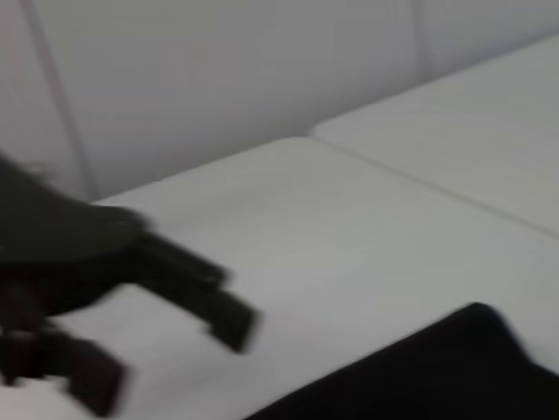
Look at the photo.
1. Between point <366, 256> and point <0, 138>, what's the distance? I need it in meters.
About 0.358 m
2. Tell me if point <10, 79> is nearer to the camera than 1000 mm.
Yes
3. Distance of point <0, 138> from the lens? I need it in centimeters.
About 73.6 cm
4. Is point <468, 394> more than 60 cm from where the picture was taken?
No
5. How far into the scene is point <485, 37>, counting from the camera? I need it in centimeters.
About 93.7 cm
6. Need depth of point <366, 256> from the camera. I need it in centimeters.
About 56.0 cm
